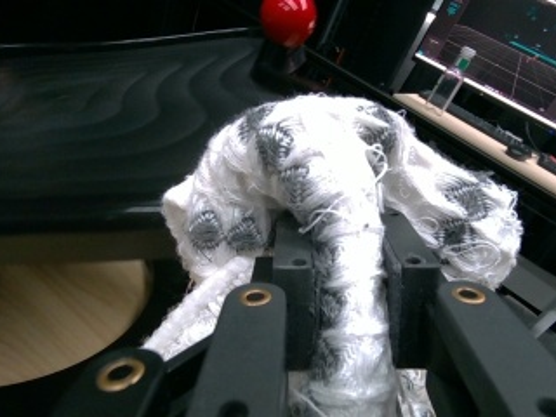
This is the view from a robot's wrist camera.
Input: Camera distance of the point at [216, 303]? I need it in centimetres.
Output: about 9.1 centimetres
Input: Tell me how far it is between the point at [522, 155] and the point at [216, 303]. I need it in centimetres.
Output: about 124.7 centimetres
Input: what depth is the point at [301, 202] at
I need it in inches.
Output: about 3.4 inches
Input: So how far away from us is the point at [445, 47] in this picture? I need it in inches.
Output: about 54.0 inches
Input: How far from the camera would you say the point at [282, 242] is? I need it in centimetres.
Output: about 8.5 centimetres
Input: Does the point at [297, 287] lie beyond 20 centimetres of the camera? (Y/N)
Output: N
